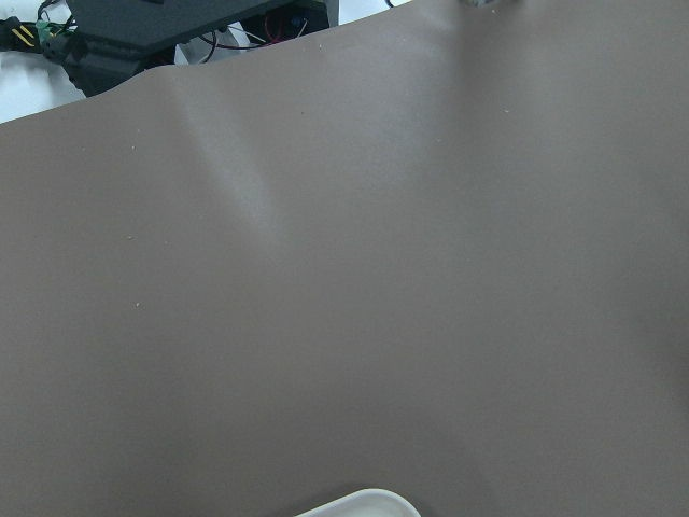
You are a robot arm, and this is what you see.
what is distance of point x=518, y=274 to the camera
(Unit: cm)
39.6
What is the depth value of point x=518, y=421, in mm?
351
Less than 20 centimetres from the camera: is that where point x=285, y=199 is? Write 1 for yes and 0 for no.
0
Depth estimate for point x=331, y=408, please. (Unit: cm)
35.1
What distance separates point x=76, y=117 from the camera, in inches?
17.4
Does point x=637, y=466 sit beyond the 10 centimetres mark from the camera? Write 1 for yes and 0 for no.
1
